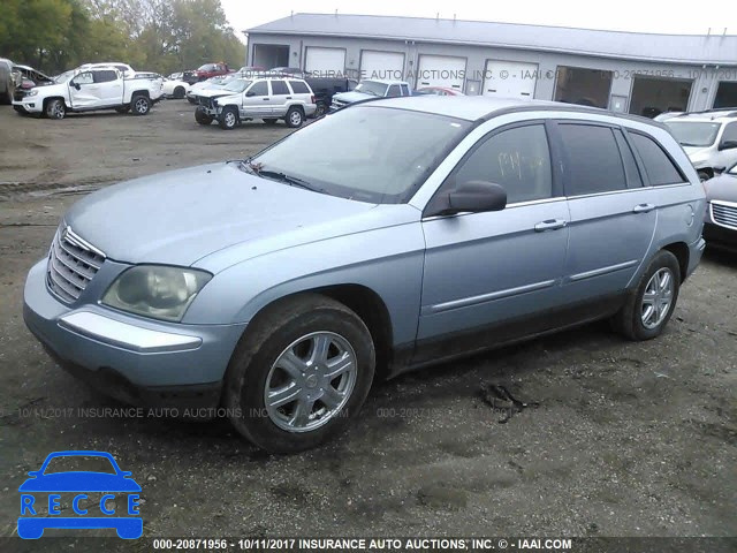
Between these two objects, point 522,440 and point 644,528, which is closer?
point 644,528

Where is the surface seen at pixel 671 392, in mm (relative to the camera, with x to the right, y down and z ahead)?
(1955, 746, 4434)

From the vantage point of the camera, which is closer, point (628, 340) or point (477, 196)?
point (477, 196)

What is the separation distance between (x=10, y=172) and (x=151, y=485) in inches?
395

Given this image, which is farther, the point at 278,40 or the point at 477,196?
the point at 278,40

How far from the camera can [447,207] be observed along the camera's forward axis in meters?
3.61

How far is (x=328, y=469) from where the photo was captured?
3258 millimetres

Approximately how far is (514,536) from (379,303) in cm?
124

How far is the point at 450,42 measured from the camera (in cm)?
3853

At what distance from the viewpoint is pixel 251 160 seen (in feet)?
14.9

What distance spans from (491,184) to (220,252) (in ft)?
4.77

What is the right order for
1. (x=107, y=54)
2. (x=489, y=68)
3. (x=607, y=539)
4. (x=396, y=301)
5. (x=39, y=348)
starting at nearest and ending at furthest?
(x=607, y=539), (x=396, y=301), (x=39, y=348), (x=489, y=68), (x=107, y=54)

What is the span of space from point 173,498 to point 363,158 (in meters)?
2.12

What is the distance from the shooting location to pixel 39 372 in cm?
395

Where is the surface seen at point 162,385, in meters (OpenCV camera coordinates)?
(-0.87, 0.46, 2.93)

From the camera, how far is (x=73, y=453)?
10.5 feet

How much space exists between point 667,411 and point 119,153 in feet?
43.0

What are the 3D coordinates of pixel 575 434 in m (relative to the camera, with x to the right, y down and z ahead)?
(1.13, 0.87, 3.77)

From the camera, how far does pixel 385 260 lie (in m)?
3.39

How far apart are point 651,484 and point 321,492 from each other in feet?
5.27

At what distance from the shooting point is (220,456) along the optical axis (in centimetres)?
328

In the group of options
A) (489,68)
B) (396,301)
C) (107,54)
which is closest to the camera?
(396,301)

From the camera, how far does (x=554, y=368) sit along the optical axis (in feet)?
15.3
